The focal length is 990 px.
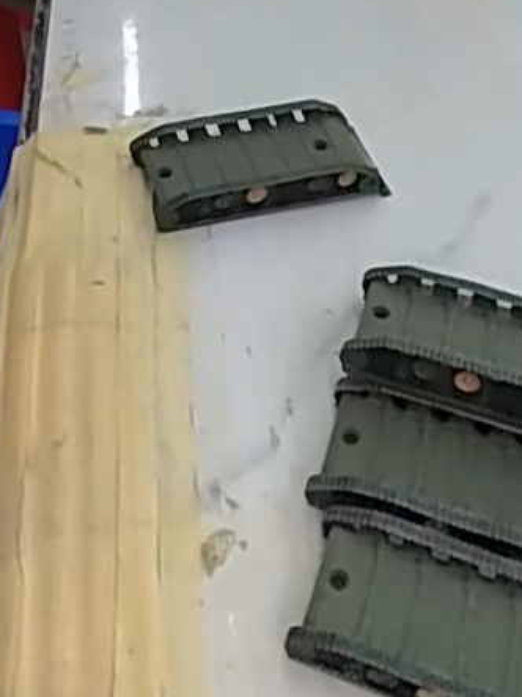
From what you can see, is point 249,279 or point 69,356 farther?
point 249,279

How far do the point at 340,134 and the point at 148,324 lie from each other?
126 mm

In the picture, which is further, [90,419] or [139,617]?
[90,419]

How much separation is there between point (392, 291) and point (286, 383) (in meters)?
0.048

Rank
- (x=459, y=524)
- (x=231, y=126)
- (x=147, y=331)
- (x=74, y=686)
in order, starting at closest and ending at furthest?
1. (x=74, y=686)
2. (x=459, y=524)
3. (x=147, y=331)
4. (x=231, y=126)

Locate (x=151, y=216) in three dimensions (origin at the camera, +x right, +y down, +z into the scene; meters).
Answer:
(-0.042, -0.051, 0.374)

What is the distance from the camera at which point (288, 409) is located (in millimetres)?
339

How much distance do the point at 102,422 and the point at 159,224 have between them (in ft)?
0.299

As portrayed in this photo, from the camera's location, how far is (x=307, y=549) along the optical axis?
12.29 inches

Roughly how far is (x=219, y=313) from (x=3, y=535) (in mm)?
110

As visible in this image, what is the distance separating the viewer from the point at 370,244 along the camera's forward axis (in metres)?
0.389

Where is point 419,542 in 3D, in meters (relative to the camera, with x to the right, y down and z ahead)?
(0.045, 0.054, 0.300)

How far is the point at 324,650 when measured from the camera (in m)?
0.281

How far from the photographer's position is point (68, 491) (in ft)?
0.979

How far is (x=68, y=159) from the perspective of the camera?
390 mm

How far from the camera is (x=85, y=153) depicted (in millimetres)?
395

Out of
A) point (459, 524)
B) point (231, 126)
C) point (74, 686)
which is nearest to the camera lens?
point (74, 686)

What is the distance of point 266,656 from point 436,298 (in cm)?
12.8

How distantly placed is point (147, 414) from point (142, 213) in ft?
0.297

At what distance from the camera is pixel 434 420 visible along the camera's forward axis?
32.8cm

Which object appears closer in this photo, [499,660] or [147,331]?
[499,660]

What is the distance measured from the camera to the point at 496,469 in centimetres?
32.1

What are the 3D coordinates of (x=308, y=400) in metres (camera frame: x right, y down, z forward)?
(0.016, 0.017, 0.343)
